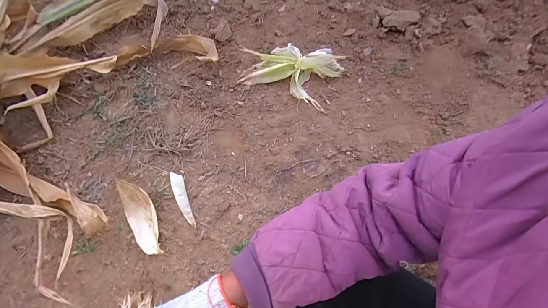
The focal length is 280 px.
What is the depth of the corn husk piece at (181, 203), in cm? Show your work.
Endpoints: (174, 173), (189, 223)
Physical size ≈ 14.0 cm
Apparent size = √((189 − 174)² + (223 − 173)²) = 52 px
Distance from the camera = focal length × physical size / apparent size = 280 × 14.0 / 52 = 75.4 cm
